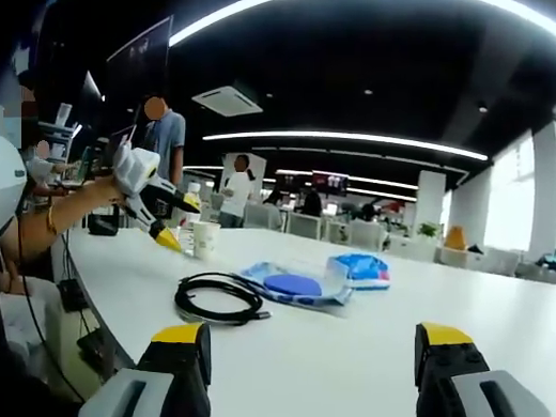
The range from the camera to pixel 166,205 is 16 in.
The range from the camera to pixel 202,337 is 4 in.
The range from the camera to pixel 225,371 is 6 in.
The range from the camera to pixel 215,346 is 8 in.
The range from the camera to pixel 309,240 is 51 in.
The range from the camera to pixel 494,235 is 84 in.
